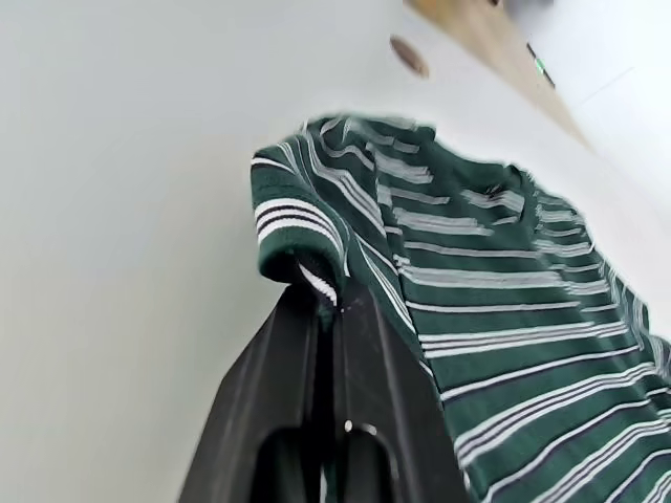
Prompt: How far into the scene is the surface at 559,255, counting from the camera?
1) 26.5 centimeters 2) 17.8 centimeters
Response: 1

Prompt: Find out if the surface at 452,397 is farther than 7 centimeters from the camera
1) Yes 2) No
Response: 1

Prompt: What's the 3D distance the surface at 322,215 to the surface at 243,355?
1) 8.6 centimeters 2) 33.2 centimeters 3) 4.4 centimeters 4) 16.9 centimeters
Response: 3

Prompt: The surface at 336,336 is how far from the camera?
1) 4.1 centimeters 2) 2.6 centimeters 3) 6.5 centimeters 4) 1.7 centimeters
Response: 3

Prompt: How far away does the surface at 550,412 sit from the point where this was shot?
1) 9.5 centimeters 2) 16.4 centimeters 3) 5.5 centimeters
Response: 2

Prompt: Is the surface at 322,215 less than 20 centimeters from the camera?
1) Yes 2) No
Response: 1

